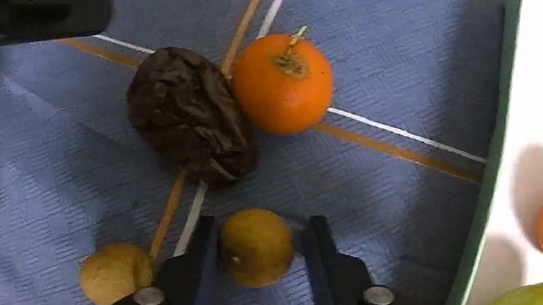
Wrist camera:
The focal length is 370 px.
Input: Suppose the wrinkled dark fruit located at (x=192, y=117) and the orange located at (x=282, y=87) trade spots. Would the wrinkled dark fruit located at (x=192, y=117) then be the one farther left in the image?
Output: No.
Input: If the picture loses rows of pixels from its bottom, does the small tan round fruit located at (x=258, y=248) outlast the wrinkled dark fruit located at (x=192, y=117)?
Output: No.
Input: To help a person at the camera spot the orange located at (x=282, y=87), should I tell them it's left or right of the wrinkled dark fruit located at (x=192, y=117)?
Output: Right.
